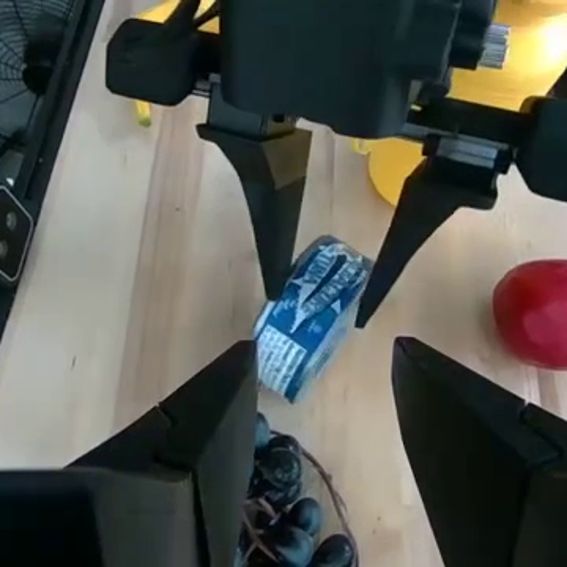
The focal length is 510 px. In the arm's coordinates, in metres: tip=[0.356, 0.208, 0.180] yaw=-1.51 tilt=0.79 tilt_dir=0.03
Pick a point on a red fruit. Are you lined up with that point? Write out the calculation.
Red fruit: at (555, 312)
Spot straight below the gripper: (299, 451)
Gap right in the picture ≈ 0.135 m
Gap up in the picture ≈ 0.070 m
Picture right, in the arm's axes = (cos(yaw), sin(yaw)) = (cos(-1.51), sin(-1.51)) = (0.061, -0.998)
Picture up, in the arm's axes = (-sin(yaw), cos(yaw)) = (0.998, 0.061)
Move = gap right * picture right + gap up * picture up = 0.135 * (0.061, -0.998) + 0.070 * (0.998, 0.061) = (0.078, -0.130) m
New position = tip + move = (0.356, 0.208) + (0.078, -0.130) = (0.434, 0.078) m
Length of the move = sqrt(0.078^2 + (-0.130)^2) = 0.152 m
Lined up (within 0.02 m)? 0.152 >= 0.02, so no
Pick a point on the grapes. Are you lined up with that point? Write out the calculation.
Grapes: at (289, 507)
Spot straight below the gripper: (299, 451)
Gap right in the picture ≈ -0.004 m
Gap up in the picture ≈ -0.025 m
Picture right, in the arm's axes = (cos(yaw), sin(yaw)) = (cos(-1.51), sin(-1.51)) = (0.061, -0.998)
Picture up, in the arm's axes = (-sin(yaw), cos(yaw)) = (0.998, 0.061)
Move = gap right * picture right + gap up * picture up = -0.004 * (0.061, -0.998) + (-0.025) * (0.998, 0.061) = (-0.025, 0.002) m
New position = tip + move = (0.356, 0.208) + (-0.025, 0.002) = (0.331, 0.210) m
Length of the move = sqrt((-0.025)^2 + 0.002^2) = 0.025 m
Lined up (within 0.02 m)? 0.025 >= 0.02, so no
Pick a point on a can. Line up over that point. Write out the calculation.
Can: at (314, 320)
Spot straight below the gripper: (299, 451)
Gap right in the picture ≈ 0.005 m
Gap up in the picture ≈ 0.052 m
Picture right, in the arm's axes = (cos(yaw), sin(yaw)) = (cos(-1.51), sin(-1.51)) = (0.061, -0.998)
Picture up, in the arm's axes = (-sin(yaw), cos(yaw)) = (0.998, 0.061)
Move = gap right * picture right + gap up * picture up = 0.005 * (0.061, -0.998) + 0.052 * (0.998, 0.061) = (0.052, -0.002) m
New position = tip + move = (0.356, 0.208) + (0.052, -0.002) = (0.408, 0.206) m
Length of the move = sqrt(0.052^2 + (-0.002)^2) = 0.052 m
Lined up before the move (within 0.02 m)? 0.052 >= 0.02, so no
